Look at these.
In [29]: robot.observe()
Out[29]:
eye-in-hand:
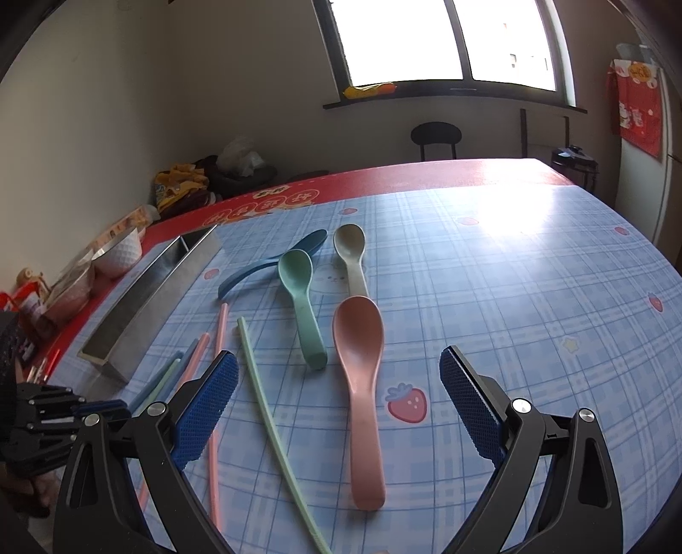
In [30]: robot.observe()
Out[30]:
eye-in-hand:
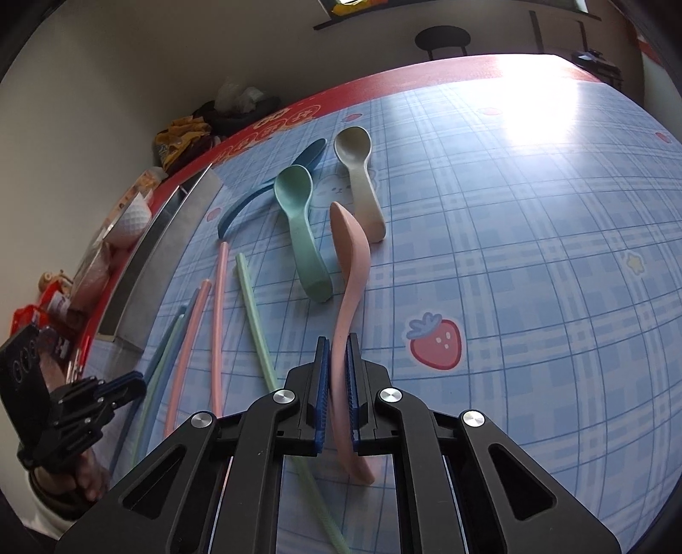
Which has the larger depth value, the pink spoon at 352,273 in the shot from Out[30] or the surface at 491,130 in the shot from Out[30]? surface at 491,130 in the shot from Out[30]
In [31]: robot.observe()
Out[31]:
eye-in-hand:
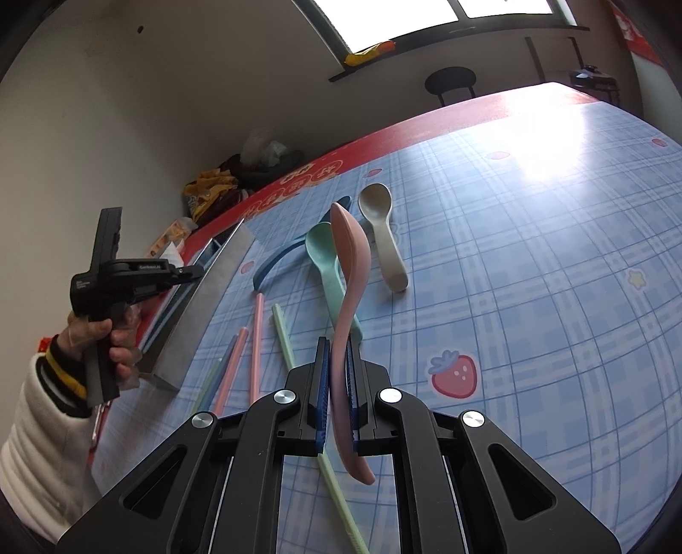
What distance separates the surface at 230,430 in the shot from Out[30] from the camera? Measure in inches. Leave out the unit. 2.6
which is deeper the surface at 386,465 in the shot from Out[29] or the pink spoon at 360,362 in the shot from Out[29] pink spoon at 360,362 in the shot from Out[29]
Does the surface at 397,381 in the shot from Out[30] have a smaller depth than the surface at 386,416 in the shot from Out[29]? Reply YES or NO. YES
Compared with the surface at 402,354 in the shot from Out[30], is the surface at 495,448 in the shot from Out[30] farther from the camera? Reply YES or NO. NO
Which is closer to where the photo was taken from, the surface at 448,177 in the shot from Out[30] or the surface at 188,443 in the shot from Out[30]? surface at 188,443 in the shot from Out[30]
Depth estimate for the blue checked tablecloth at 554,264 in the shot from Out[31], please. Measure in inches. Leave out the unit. 4.8
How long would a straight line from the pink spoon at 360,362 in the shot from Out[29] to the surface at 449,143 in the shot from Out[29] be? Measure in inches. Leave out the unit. 47.9
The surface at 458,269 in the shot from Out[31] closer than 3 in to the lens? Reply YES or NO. NO
